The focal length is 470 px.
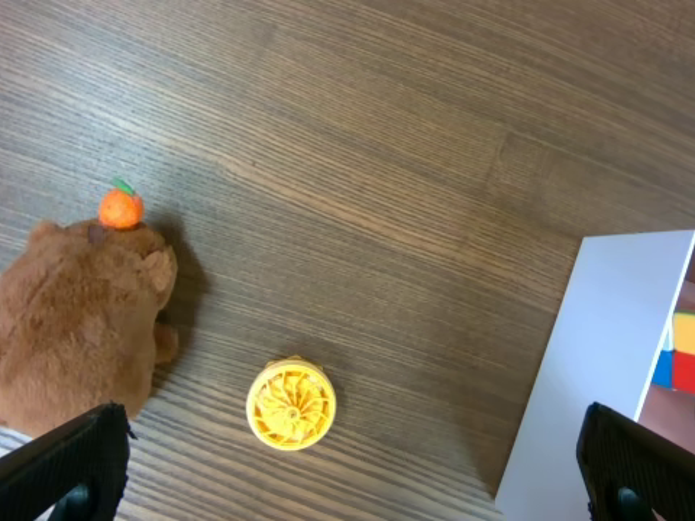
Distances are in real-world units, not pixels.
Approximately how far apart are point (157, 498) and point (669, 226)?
0.385 m

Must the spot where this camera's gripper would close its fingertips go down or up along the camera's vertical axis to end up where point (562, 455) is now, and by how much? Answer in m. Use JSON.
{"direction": "down", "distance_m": 0.073}

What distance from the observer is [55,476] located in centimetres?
7.4

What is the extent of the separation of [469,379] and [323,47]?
235 millimetres

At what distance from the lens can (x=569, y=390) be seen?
271 mm

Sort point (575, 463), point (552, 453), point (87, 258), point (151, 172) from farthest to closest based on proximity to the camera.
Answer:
point (151, 172)
point (552, 453)
point (575, 463)
point (87, 258)

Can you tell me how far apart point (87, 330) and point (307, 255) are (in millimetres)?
130

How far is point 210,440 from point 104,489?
0.709ft

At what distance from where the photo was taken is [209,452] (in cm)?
28.9

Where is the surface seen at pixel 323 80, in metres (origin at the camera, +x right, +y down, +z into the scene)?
(-0.015, -0.114, 0.297)

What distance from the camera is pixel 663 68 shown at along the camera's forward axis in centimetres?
32.5

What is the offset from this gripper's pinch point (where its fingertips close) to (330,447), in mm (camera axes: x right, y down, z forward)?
(-12, 85, 202)

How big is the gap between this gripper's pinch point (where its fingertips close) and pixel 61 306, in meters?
0.164

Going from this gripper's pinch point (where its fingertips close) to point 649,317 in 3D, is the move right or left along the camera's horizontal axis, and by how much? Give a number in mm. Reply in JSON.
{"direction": "right", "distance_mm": 151}

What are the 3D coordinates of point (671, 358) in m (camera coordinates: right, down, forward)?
(0.210, 0.063, 0.298)

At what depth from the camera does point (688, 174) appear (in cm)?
32.7

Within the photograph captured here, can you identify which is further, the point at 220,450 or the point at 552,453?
the point at 220,450

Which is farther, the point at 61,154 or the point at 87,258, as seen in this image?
the point at 61,154

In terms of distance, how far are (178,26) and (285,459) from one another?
0.275 m

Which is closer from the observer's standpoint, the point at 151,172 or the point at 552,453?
the point at 552,453

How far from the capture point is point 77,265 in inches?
8.42

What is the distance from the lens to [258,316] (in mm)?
292

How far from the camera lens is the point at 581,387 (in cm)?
26.1

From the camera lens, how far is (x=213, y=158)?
289 millimetres

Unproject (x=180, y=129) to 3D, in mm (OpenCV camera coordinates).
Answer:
(-102, -80, 287)

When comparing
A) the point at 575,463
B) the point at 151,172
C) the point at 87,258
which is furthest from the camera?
the point at 151,172

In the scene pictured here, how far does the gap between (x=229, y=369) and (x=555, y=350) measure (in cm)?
20.8
